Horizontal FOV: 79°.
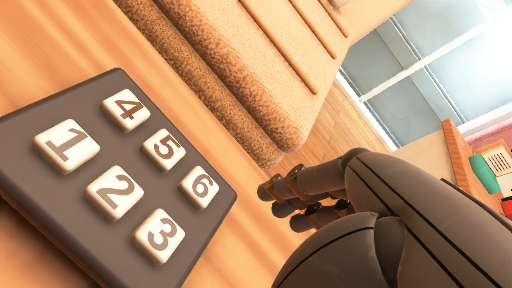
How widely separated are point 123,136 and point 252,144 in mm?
685

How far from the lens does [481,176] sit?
170.1 cm

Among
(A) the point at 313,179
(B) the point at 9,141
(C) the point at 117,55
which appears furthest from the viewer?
(C) the point at 117,55

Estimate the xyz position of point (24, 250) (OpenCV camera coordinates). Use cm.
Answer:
(-16.5, 7.6, 22.1)

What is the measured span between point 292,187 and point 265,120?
78.1 cm

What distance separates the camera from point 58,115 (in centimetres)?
24.7

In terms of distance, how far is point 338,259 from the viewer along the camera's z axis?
0.244ft

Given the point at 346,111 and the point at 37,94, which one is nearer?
the point at 37,94

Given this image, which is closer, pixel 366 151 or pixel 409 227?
pixel 409 227

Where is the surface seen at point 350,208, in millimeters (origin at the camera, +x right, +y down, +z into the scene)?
(47, 32, 154)

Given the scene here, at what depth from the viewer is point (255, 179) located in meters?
0.429

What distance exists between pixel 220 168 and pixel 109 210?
174mm

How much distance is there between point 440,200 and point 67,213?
9.20 inches

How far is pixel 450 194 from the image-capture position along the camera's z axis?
0.248 ft

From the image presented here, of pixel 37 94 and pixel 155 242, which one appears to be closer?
pixel 155 242

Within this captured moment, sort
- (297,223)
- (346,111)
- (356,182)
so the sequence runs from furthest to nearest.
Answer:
(346,111) > (297,223) > (356,182)

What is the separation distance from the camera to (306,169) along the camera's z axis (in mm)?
142

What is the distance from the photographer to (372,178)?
0.094 meters

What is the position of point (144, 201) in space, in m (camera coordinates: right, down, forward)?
(-0.095, 0.049, 0.265)

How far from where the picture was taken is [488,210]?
0.232 feet

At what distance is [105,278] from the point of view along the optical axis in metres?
0.221

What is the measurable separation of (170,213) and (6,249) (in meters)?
0.115
